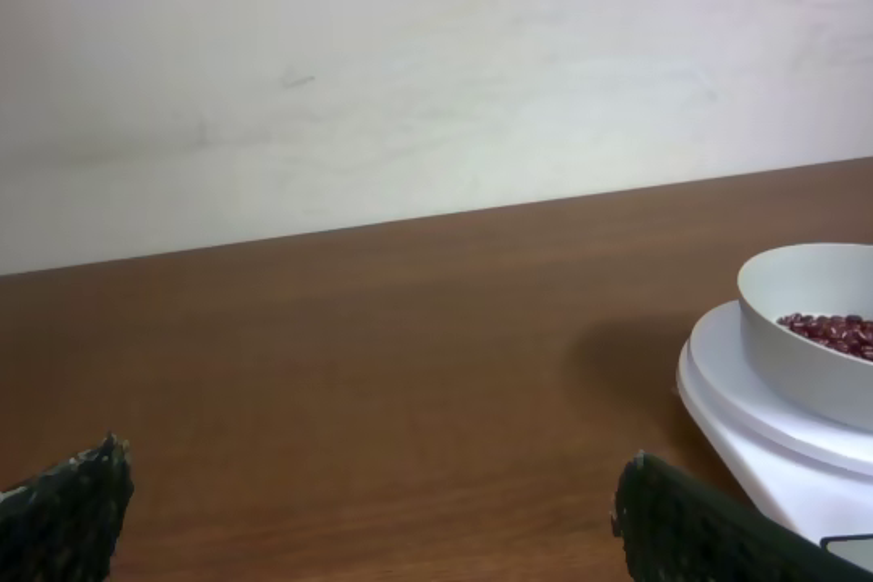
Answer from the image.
I need to center on the scale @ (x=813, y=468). Shift left or right?
Answer:
Right.
How far forward is the scale, measured from the fingertips along where the gripper points?
Answer:
Approximately 12cm.
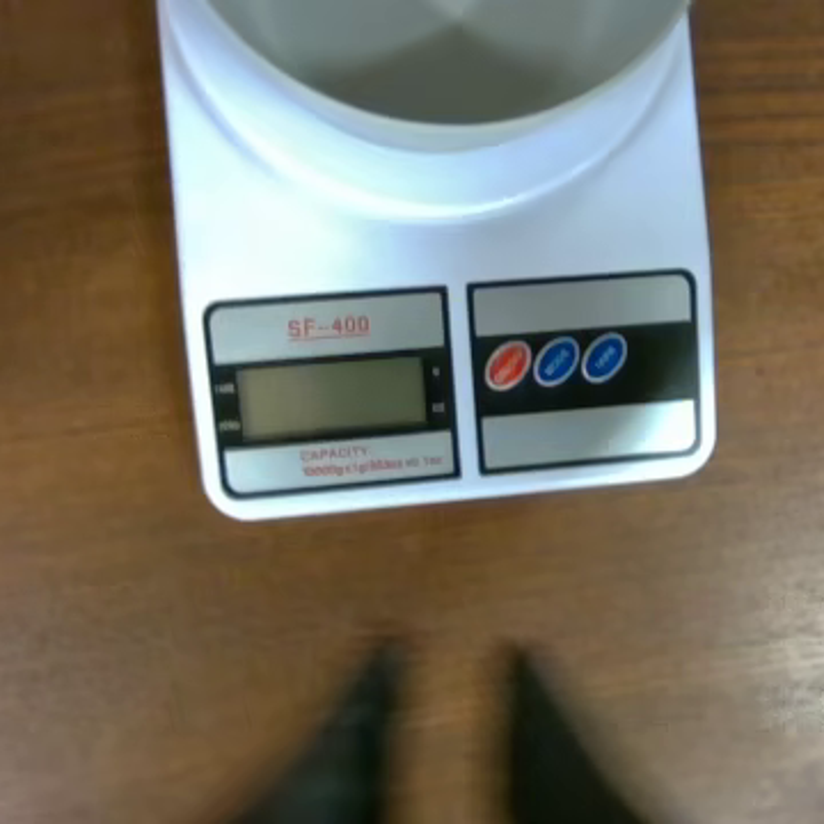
How far forward is the scale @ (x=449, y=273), measured from the fingertips along where the gripper points?
Answer:
Approximately 14cm.
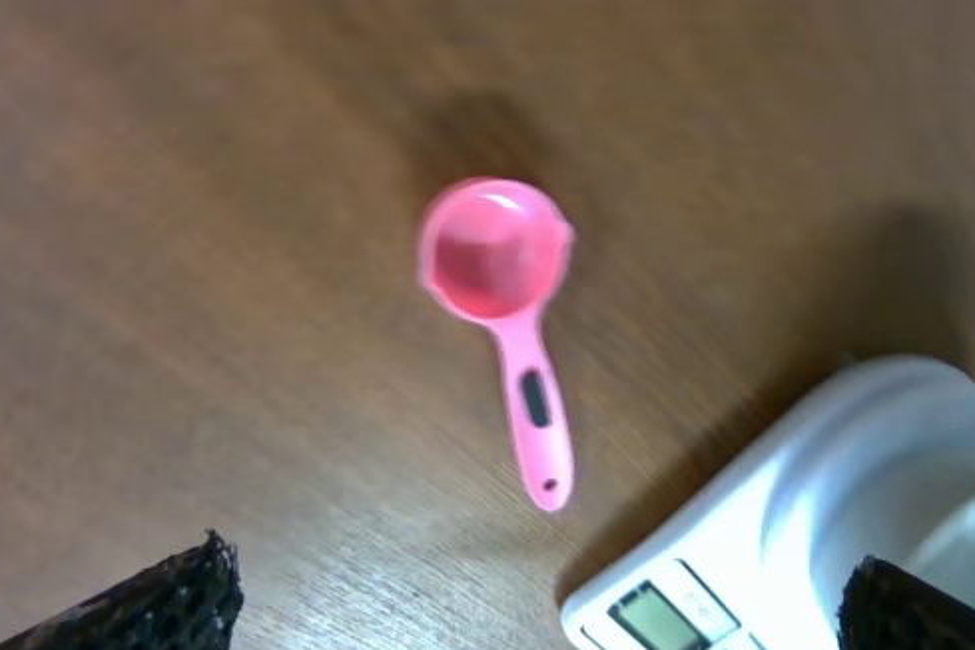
How far forward is the pink spoon, measured from the fingertips along where the gripper points?
Answer:
Approximately 14cm.
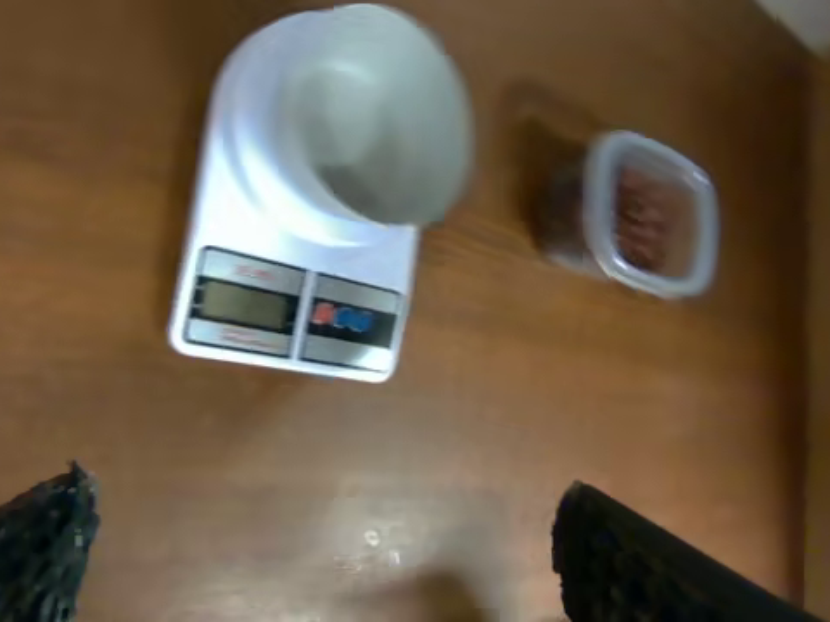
How far forward is the scale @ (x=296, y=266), measured from the fingertips along where the gripper points?
Answer:
Approximately 24cm.
